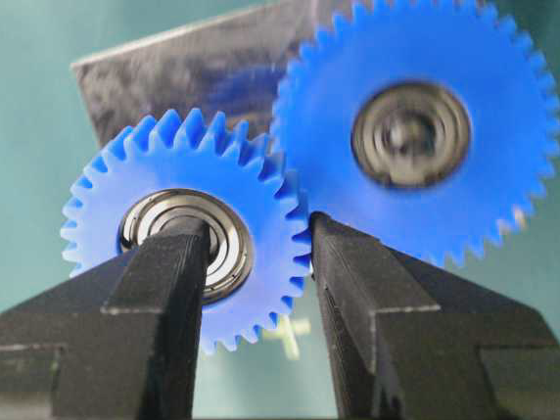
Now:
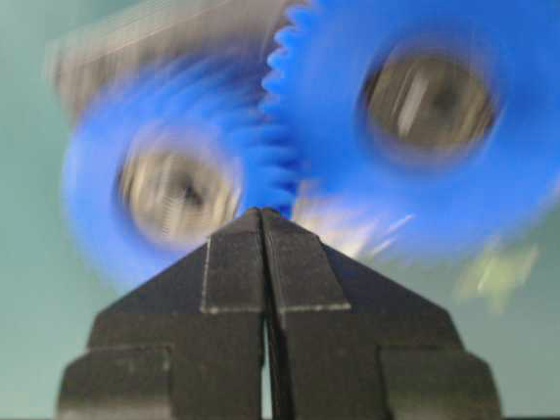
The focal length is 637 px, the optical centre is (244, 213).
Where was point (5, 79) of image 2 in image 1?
[25, 126]
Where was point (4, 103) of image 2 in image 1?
[22, 146]
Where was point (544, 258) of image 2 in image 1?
hidden
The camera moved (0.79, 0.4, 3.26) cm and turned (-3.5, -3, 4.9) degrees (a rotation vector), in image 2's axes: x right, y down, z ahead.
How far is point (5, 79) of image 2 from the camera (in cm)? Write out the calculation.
Same point in image 1: (25, 126)
Lens distortion: small
Corrected for the turn = (25, 126) rotated by (3.5, 3, -4.9) degrees = (52, 105)
Parallax in x = 52 - 5 = 47 px
Pixels from centre = 52 - 244 = -192 px
Depth = (focal length * move right - pixels from centre * move ahead) / parallax = (637 * 0.79 - (-192) * 3.26) / 47 = (503.23 - (-625.92)) / 47 = 1129.15 / 47 = 24.0 cm
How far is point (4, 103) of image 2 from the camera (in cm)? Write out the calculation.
Same point in image 1: (22, 146)
Lens distortion: small
Corrected for the turn = (22, 146) rotated by (3.5, 3, -4.9) degrees = (51, 126)
Parallax in x = 51 - 4 = 47 px
Pixels from centre = 51 - 244 = -193 px
Depth = (focal length * move right - pixels from centre * move ahead) / parallax = (637 * 0.79 - (-193) * 3.26) / 47 = (503.23 - (-629.18)) / 47 = 1132.41 / 47 = 24.1 cm
